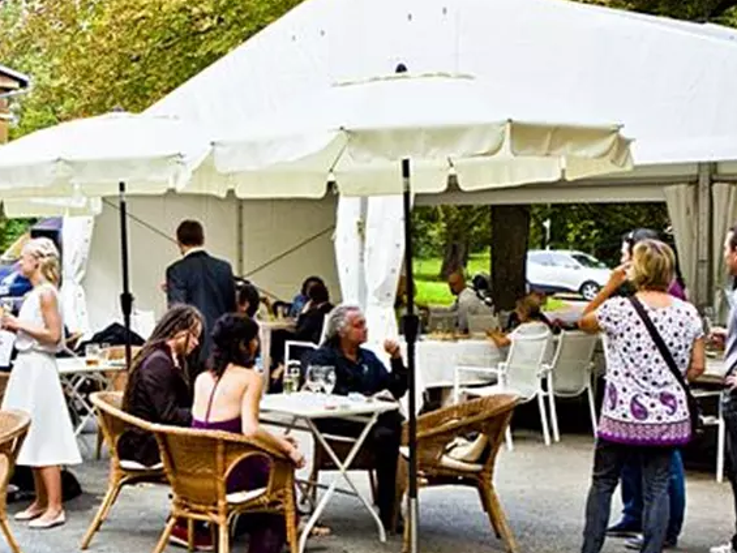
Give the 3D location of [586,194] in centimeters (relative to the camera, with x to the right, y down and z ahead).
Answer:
(202, -76, 1319)

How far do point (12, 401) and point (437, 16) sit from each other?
19.9 ft

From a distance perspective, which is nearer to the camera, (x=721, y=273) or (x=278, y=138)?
(x=278, y=138)

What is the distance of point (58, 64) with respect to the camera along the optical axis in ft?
56.9

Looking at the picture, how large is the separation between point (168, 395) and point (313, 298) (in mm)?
6393

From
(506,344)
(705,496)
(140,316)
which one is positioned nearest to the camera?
(705,496)

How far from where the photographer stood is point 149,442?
22.0 ft

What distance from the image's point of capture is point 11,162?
9.47m

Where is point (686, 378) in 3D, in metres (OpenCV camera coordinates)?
(1.41, 0.46, 6.33)

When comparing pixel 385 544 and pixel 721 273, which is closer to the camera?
pixel 385 544

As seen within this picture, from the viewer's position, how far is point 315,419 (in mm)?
7206

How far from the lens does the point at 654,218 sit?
24.9 metres

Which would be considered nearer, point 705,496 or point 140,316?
point 705,496

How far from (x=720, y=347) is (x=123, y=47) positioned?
8.49 metres

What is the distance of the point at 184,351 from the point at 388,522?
151 centimetres

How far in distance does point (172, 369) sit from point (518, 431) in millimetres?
5602

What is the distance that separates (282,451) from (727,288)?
23.3ft

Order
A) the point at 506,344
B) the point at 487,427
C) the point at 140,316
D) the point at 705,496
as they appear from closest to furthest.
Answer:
1. the point at 487,427
2. the point at 705,496
3. the point at 506,344
4. the point at 140,316

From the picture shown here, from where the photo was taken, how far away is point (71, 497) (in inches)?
315

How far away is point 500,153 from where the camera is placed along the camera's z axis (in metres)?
6.63

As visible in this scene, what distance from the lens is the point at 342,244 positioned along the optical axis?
1239 cm

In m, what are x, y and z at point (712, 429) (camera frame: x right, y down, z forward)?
(2.49, 1.13, 10.36)

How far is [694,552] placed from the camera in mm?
7168
